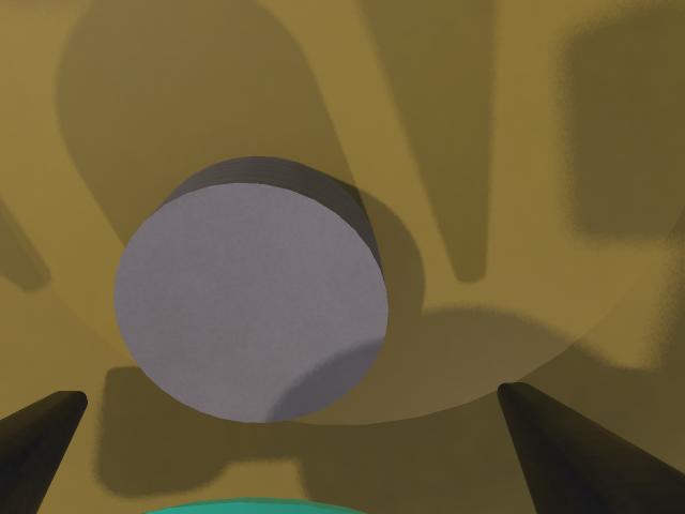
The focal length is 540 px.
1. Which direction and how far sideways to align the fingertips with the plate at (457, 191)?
That's 37 millimeters to the right.
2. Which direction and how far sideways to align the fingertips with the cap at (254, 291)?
That's 6 millimeters to the left.
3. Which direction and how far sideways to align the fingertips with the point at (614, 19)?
That's 64 millimeters to the right.
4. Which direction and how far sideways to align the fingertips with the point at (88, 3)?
That's 37 millimeters to the left.
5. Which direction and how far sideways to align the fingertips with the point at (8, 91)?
That's 56 millimeters to the left.
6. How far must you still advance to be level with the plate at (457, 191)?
Around 15 millimeters forward.
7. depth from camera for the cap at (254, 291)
Close to 105 millimeters.
